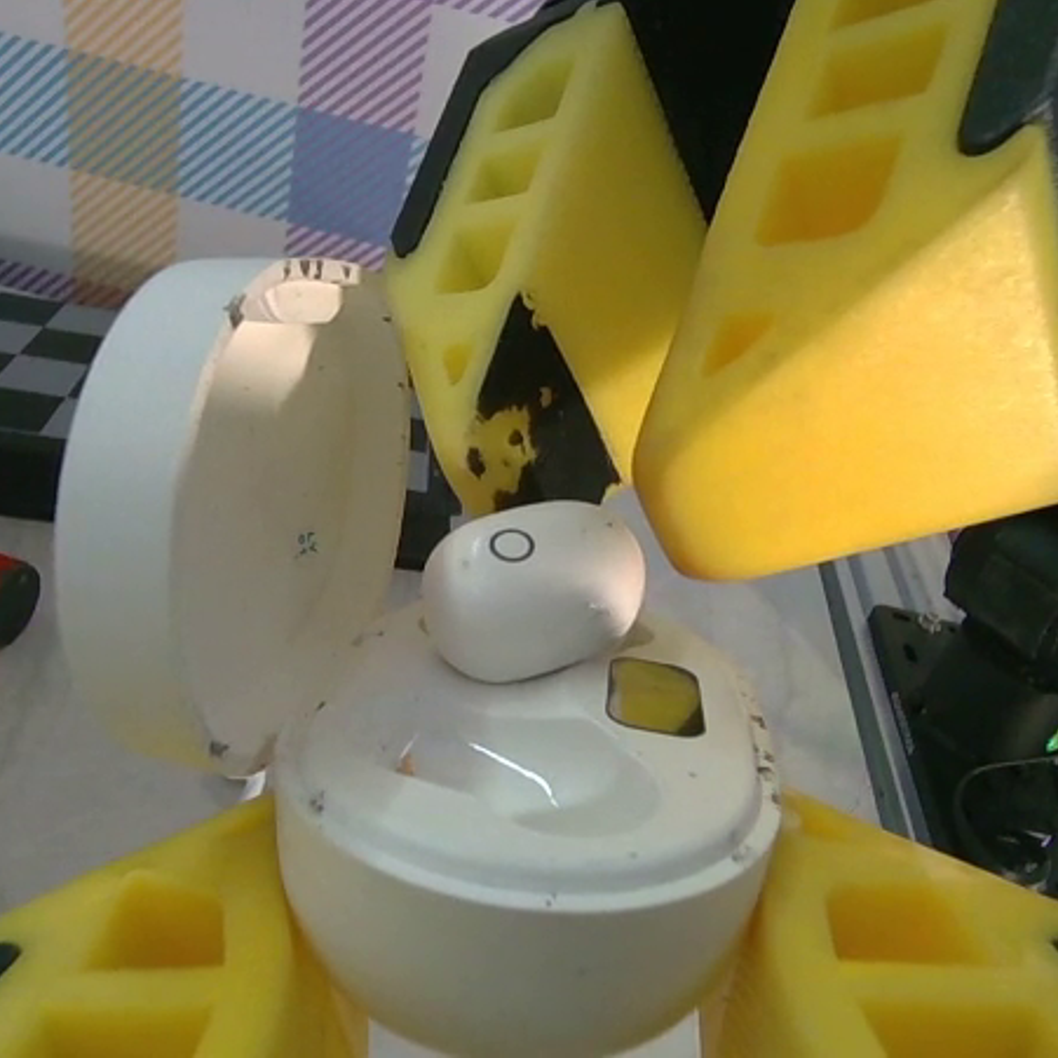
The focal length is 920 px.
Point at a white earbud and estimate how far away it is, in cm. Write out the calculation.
Position in the image: (521, 594)
Edges: (426, 617), (644, 563)
Apparent size = sqrt((644 - 426)**2 + (617 - 563)**2) = 225 px
True size ~ 2.0 cm
Depth = focal length * true size / apparent size = 920 * 2.0 / 225 = 8.2 cm
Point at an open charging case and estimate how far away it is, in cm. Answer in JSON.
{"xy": [514, 812], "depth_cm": 7.2}
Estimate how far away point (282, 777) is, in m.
0.074
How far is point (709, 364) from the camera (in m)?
0.071
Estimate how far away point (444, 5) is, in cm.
62.8
